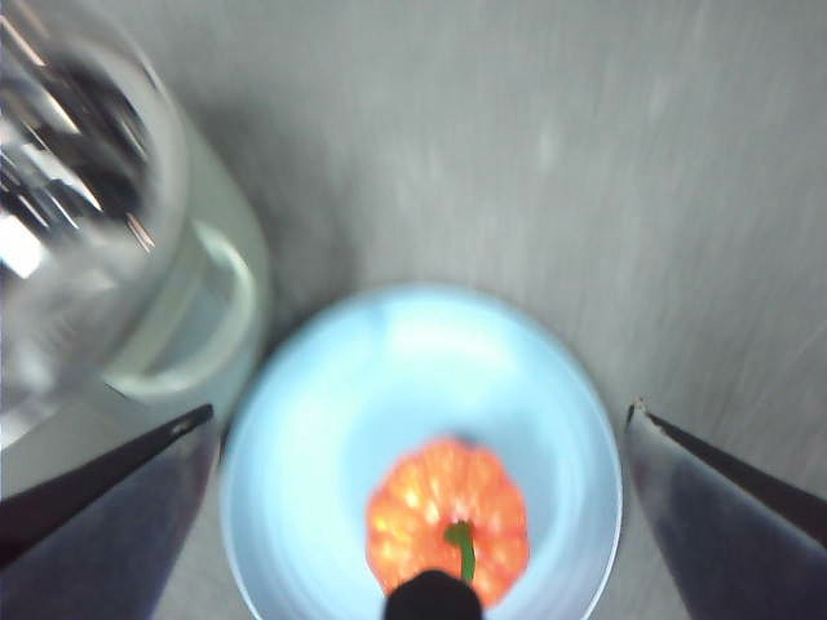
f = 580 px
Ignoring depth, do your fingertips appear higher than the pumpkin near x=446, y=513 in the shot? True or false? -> True
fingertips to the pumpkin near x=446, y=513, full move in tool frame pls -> Right 1.0 cm, then down 10.5 cm, then forward 9.2 cm
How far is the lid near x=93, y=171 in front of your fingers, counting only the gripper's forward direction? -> 23.6 cm
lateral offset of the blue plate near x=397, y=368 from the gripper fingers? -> Left 1.5 cm
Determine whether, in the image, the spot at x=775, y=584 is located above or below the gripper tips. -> Below
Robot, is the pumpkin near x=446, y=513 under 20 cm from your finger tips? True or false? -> True
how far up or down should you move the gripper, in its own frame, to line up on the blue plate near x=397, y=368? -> Down 8.5 cm
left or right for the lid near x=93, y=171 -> Left
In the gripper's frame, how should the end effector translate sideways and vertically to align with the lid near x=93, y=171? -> Left 19.4 cm, then up 2.3 cm
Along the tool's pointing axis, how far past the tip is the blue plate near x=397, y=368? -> 19.1 cm
